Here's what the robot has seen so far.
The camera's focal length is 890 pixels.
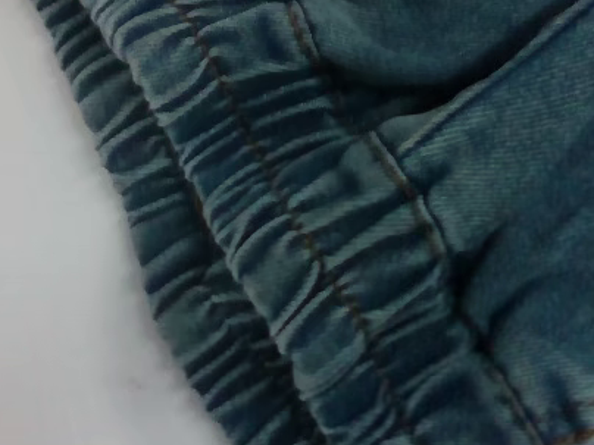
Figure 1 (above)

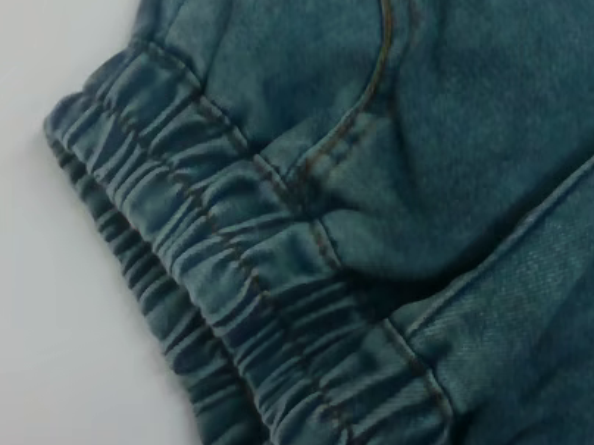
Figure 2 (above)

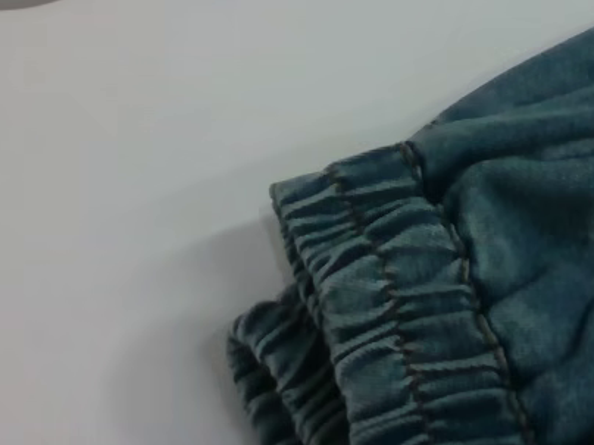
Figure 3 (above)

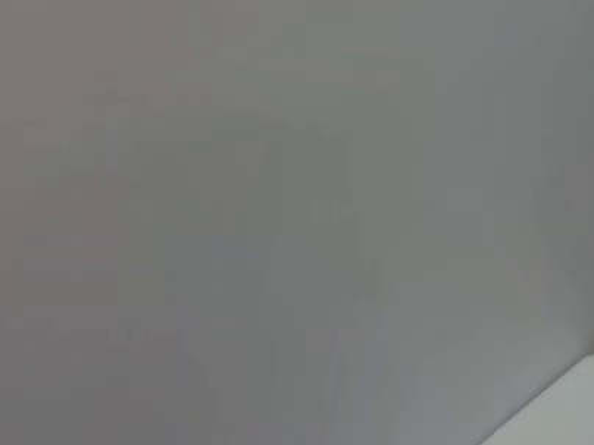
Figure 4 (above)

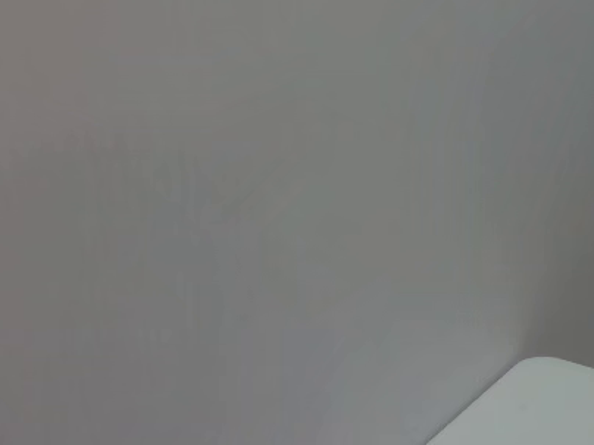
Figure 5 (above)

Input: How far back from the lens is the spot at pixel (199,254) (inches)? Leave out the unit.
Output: 19.2
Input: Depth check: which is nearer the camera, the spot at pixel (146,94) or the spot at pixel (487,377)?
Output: spot at pixel (146,94)
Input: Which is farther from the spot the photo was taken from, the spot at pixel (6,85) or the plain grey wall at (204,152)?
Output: plain grey wall at (204,152)
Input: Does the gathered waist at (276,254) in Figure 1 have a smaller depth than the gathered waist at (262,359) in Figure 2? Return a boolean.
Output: true
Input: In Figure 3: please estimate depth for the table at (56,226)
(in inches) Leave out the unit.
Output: 10.9
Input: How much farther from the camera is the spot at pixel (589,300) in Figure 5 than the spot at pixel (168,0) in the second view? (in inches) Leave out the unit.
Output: 24.7
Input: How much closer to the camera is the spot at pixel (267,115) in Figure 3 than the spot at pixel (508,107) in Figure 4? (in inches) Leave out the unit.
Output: 13.5
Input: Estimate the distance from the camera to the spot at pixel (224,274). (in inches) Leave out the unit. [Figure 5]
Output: 19.9
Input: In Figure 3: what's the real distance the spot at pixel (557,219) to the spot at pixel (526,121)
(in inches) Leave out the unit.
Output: 1.2
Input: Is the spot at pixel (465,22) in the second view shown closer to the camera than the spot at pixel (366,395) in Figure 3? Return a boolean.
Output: false
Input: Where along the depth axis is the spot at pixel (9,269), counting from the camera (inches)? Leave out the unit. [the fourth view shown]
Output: 15.3
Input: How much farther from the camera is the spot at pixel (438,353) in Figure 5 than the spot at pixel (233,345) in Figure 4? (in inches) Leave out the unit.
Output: 8.2
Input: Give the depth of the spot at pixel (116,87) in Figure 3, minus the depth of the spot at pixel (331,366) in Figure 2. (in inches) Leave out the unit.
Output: 2.3
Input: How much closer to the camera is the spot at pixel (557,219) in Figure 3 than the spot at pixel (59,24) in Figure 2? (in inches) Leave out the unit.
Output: 2.0
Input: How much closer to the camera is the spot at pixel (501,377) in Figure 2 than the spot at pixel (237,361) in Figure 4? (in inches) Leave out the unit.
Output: 9.9
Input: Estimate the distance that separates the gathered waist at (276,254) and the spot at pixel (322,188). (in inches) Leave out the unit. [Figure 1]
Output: 0.7
